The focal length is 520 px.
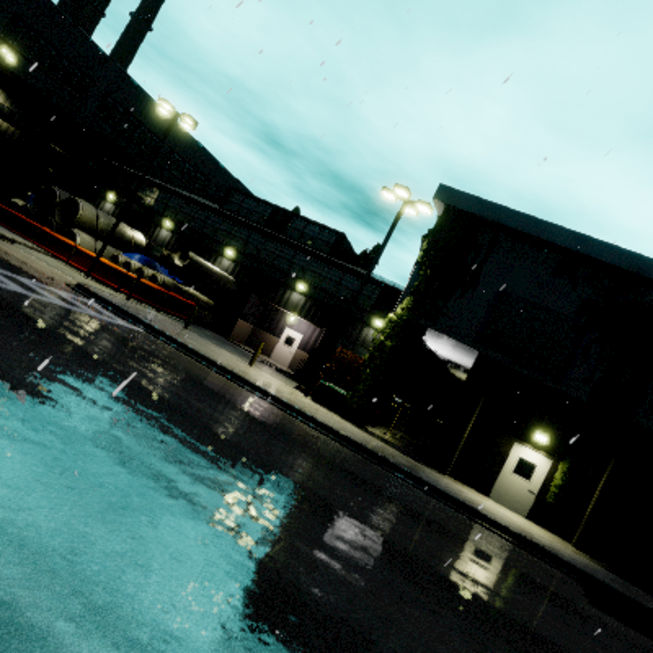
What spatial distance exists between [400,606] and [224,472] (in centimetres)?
341

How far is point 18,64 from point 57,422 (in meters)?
40.9

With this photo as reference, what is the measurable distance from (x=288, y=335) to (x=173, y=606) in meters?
32.2

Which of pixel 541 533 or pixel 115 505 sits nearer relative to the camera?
pixel 115 505

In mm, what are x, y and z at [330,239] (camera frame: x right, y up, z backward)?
(489, 6282, -38351)

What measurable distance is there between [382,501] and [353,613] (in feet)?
19.8

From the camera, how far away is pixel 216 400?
45.4 ft

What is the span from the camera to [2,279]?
1613cm

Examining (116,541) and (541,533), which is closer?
(116,541)

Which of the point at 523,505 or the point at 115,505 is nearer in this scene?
the point at 115,505

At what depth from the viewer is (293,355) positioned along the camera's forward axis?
3603 cm

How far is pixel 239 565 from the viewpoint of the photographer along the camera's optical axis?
558cm

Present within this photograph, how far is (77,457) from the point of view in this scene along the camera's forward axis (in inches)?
251

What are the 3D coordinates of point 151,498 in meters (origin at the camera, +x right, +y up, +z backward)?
(-1.99, -2.00, -6.20)

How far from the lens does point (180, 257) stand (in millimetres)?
32284

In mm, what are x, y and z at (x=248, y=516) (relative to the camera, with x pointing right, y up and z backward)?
(-1001, -2557, -7051)

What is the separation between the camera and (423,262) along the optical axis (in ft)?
71.6

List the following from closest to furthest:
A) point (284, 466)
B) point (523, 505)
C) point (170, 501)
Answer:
point (170, 501) < point (284, 466) < point (523, 505)

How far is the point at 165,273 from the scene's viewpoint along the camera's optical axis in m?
35.9

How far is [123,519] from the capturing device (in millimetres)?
5419

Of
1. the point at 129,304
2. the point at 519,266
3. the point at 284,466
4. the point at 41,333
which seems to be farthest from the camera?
the point at 129,304

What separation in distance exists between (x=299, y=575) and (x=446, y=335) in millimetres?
15982

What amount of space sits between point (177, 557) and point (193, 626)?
102 centimetres
